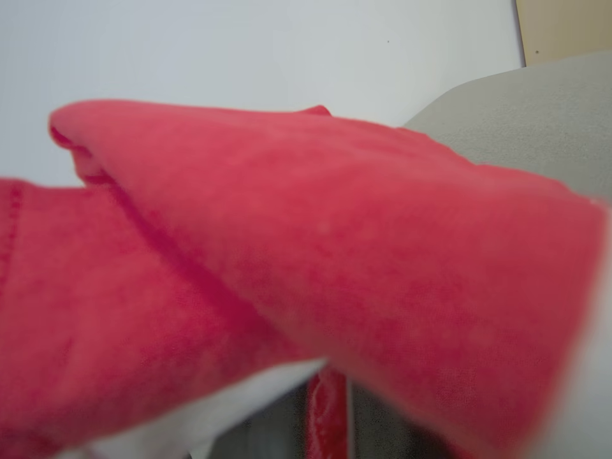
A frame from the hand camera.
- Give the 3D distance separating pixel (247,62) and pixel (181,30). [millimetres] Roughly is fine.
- about 127 millimetres
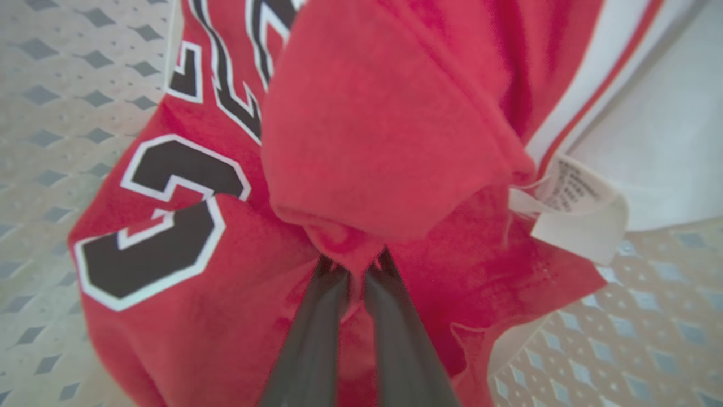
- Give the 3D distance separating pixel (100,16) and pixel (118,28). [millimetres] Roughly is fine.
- about 7 millimetres
